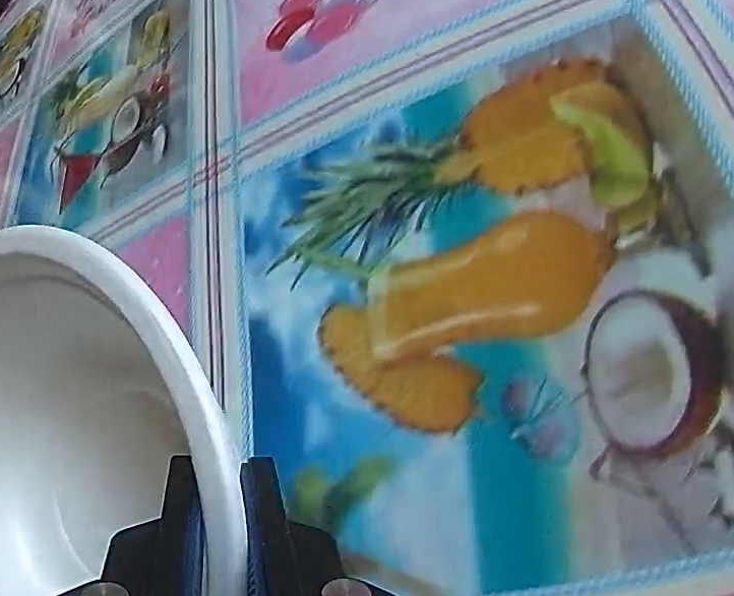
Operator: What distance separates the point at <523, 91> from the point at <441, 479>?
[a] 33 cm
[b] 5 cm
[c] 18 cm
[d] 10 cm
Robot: [d] 10 cm
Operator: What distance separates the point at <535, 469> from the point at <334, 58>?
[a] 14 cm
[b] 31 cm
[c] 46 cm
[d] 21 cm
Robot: [a] 14 cm
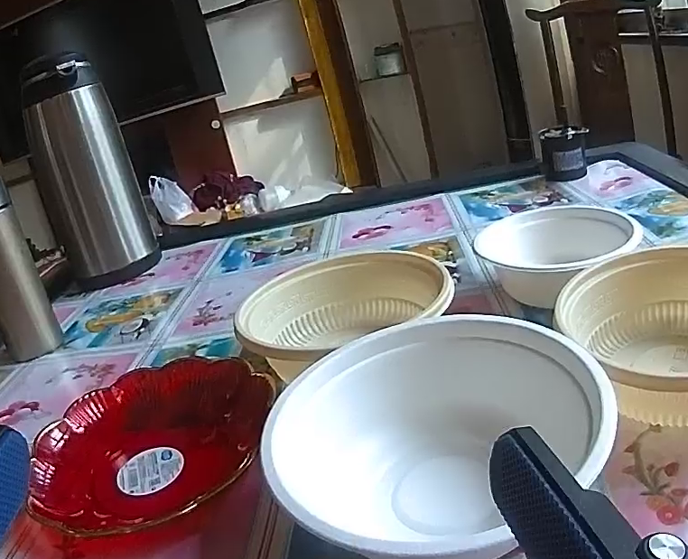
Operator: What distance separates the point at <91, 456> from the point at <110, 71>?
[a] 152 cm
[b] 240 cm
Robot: [b] 240 cm
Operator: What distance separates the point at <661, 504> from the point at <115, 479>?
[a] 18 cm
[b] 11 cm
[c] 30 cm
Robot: [c] 30 cm
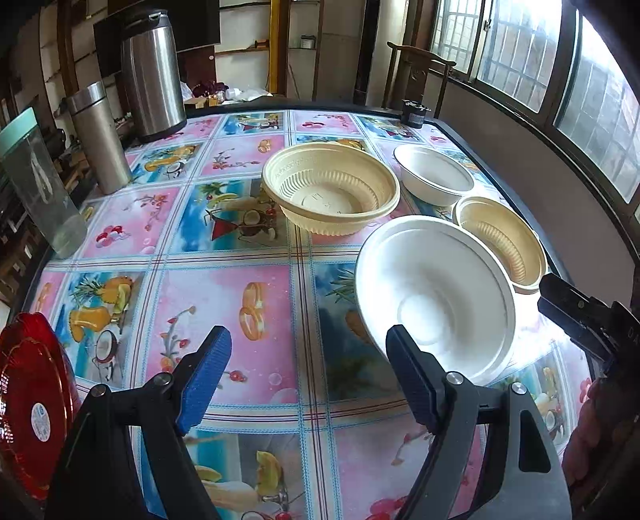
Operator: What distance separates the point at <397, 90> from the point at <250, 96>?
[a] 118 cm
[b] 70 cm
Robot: [a] 118 cm
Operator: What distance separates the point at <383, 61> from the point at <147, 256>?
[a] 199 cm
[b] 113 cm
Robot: [a] 199 cm
